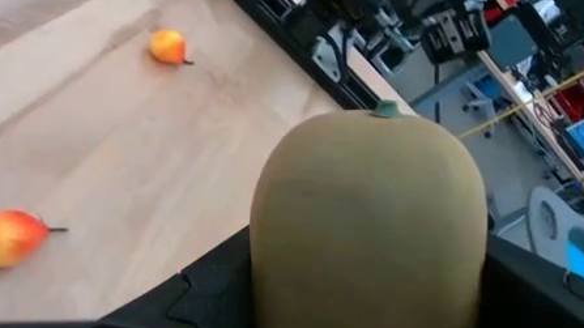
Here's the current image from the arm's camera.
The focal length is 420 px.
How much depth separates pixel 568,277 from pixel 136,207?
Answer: 25.4 cm
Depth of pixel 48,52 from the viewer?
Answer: 33.7 cm
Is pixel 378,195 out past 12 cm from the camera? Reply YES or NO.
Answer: NO
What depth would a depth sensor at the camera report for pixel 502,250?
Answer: 8.3 cm
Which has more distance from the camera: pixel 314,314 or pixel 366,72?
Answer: Pixel 366,72
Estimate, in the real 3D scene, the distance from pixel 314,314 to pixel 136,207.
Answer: 27.5 cm
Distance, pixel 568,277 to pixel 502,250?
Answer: 1.4 cm
